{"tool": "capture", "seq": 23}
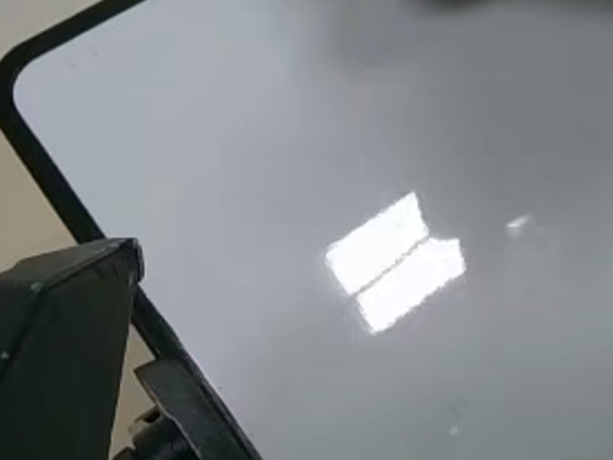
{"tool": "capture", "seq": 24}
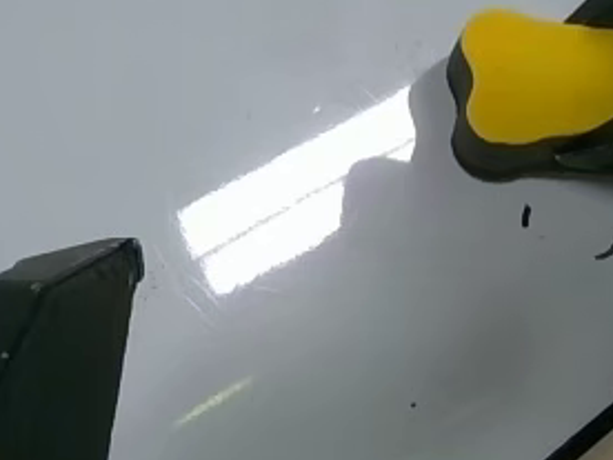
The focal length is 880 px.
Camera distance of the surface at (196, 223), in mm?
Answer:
~190 mm
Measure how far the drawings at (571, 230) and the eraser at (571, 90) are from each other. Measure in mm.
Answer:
~35 mm
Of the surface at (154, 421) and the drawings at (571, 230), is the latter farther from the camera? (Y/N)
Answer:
Y
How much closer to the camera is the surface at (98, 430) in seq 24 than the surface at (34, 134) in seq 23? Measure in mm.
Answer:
92 mm
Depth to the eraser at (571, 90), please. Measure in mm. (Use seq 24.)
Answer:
~198 mm
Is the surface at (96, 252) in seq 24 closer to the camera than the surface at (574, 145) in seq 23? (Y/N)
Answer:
Y
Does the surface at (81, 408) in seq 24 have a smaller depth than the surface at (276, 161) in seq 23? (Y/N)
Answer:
Y
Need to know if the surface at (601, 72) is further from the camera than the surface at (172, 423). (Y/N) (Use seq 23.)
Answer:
Y
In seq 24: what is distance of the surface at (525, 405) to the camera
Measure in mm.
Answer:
~195 mm
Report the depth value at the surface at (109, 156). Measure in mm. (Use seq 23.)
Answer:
~183 mm
